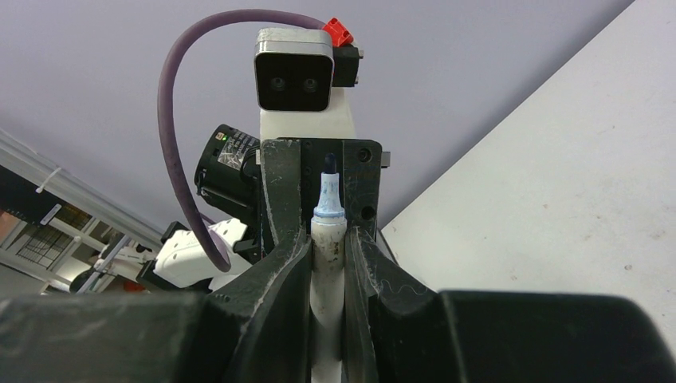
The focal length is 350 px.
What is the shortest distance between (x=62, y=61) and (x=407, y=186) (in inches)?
25.21

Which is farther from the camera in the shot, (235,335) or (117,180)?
(117,180)

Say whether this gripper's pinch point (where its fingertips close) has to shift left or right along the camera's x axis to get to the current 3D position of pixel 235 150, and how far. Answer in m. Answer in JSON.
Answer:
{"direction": "left", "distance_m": 0.075}

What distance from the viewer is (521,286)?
0.46m

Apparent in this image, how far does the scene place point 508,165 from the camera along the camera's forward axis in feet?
1.99

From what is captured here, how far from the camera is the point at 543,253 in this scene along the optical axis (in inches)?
18.36

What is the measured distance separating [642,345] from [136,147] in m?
0.69

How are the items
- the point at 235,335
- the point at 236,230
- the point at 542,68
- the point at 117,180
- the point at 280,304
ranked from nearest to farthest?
1. the point at 235,335
2. the point at 280,304
3. the point at 236,230
4. the point at 117,180
5. the point at 542,68

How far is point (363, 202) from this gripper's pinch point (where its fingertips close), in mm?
40

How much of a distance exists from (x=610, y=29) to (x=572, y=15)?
0.07 meters

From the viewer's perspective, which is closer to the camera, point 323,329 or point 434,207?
point 323,329

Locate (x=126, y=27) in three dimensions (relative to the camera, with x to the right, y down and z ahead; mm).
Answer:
(-316, -247, 517)

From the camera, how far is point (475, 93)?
677mm

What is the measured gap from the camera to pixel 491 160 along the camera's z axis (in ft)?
2.11

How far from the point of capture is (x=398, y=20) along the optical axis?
1.933 ft

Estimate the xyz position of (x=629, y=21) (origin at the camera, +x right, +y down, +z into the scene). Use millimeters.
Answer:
(523, -302, 609)

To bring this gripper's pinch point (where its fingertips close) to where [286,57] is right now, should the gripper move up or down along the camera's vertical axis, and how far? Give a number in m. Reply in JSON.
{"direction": "up", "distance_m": 0.088}

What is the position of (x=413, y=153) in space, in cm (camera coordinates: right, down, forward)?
(16.0, -7.7, 71.0)

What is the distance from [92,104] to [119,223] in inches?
7.95

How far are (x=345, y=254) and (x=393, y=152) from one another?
59.2 centimetres

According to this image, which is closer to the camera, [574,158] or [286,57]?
[286,57]

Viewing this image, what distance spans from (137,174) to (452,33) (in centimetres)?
62.0

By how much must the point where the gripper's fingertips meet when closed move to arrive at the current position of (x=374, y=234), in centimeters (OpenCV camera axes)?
(2.3, 0.5, 3.2)

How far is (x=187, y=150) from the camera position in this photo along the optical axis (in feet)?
2.01

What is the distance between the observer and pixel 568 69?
64.2 cm

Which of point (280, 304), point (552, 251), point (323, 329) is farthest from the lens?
point (552, 251)

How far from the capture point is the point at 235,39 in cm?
55.1
